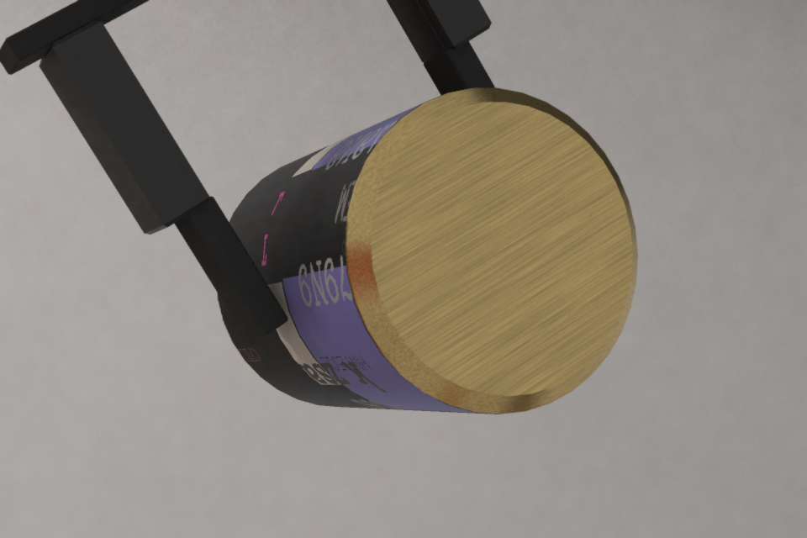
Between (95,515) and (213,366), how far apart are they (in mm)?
94

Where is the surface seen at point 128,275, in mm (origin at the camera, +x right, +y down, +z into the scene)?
(-145, 3, 718)

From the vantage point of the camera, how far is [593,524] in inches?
26.47

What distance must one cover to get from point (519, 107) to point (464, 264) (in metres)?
0.039

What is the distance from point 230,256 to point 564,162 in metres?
0.083

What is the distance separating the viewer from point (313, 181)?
32.8 centimetres

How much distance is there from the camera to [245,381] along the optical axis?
698 mm

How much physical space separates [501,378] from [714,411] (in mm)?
416

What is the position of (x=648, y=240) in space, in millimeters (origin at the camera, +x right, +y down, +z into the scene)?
(130, -15, 725)

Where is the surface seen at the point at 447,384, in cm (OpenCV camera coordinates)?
(1.0, 2.5, 29.7)

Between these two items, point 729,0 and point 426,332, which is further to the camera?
point 729,0

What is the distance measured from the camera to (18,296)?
71.4 cm

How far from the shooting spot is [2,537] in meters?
0.670

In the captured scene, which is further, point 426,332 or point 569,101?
point 569,101

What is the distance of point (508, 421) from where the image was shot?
0.690 metres

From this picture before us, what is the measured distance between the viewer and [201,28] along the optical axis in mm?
770

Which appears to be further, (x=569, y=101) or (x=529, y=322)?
(x=569, y=101)

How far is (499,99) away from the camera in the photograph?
308 millimetres

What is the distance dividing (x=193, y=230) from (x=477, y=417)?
38.3 centimetres

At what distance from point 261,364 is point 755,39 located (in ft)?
1.582

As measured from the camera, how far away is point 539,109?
1.021 ft
